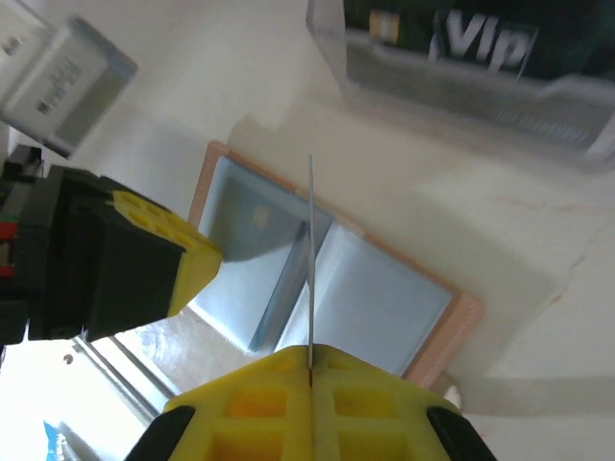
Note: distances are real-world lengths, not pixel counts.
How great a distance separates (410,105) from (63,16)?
0.848 ft

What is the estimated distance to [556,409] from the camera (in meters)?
0.15

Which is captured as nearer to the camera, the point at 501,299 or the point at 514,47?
the point at 514,47

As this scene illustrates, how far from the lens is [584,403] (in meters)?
0.14

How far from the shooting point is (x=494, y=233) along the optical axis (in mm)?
148

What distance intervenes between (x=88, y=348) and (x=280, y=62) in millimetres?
289

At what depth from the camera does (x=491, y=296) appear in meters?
0.15

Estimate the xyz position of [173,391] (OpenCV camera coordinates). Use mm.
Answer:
(-97, 118, 274)

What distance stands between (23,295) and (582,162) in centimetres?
20.0

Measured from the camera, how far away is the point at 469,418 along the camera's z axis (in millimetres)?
166

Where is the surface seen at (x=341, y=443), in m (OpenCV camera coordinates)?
(0.005, 0.032, 0.056)

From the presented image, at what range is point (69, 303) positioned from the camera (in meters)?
0.16

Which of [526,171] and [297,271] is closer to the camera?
[526,171]

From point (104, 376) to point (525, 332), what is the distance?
31.9 centimetres

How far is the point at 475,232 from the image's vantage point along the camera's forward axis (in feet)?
0.50

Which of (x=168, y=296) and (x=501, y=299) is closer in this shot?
(x=501, y=299)

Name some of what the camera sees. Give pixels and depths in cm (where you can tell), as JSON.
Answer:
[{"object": "holder", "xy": [384, 298], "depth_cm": 16.8}, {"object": "card", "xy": [310, 250]}]

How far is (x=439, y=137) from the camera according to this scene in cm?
15.3
